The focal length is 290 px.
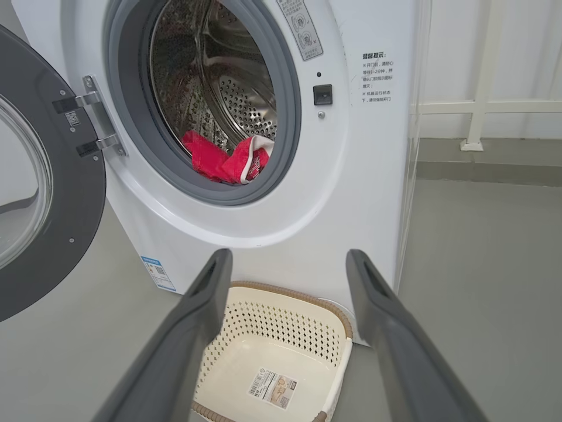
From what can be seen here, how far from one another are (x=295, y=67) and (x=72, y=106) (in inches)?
15.60

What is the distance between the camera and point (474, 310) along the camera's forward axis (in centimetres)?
60.8

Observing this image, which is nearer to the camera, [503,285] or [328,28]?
[328,28]

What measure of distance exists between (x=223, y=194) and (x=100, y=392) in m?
0.497

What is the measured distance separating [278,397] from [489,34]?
1.258m

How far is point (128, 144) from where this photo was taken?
562 mm

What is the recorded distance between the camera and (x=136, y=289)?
2.790 feet

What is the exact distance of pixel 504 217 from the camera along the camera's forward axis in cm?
87.7

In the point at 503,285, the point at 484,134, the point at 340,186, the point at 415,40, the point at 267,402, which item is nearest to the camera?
the point at 415,40

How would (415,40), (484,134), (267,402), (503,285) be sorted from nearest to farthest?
(415,40) < (267,402) < (503,285) < (484,134)

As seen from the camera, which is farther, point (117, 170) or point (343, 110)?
point (117, 170)

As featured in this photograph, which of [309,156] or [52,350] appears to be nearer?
[309,156]

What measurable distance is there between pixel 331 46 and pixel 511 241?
30.84 inches

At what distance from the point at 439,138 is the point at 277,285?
111.7 cm

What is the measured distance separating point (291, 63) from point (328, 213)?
0.654ft

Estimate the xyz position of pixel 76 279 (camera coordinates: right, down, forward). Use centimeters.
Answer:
(-68.7, 23.1, 93.3)

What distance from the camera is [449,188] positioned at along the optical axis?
1078 mm

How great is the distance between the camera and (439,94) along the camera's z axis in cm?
117.5

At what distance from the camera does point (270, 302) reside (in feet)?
1.871

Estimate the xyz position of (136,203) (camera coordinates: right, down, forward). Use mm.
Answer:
(-309, -16, 616)

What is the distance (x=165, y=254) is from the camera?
0.672 meters

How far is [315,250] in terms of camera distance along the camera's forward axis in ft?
1.539

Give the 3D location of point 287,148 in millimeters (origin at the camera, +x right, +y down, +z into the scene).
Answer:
(9, -87, 416)
